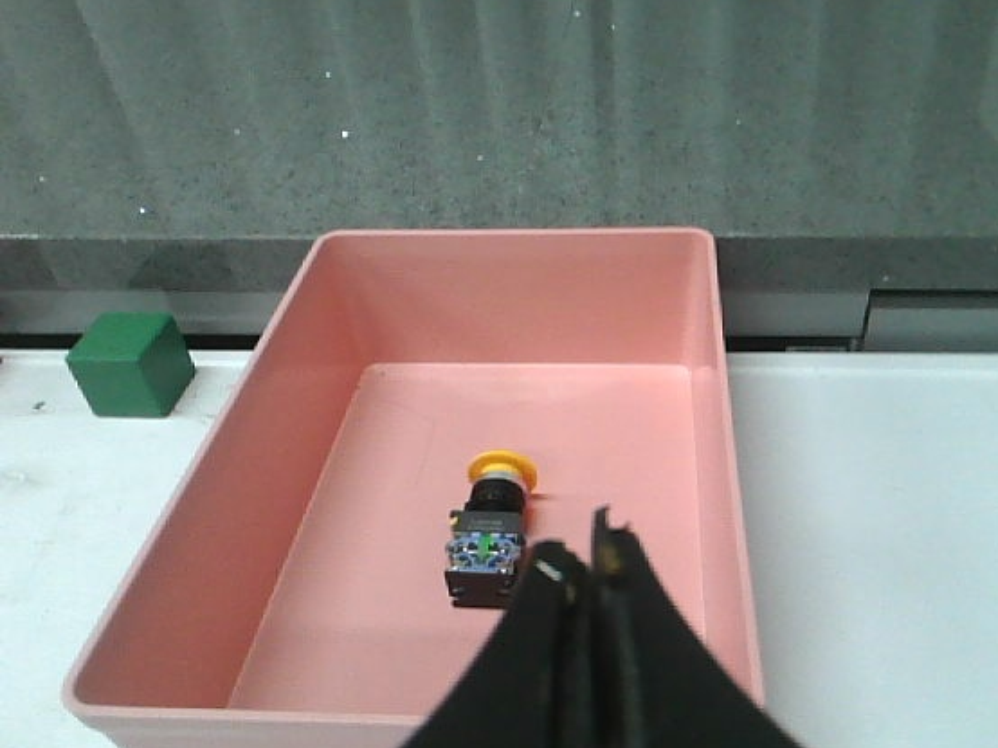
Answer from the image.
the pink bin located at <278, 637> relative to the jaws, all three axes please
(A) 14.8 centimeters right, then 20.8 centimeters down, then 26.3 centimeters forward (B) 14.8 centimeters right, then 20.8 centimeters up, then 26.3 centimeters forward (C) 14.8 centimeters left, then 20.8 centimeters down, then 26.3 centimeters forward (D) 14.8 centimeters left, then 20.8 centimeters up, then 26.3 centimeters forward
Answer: (C)
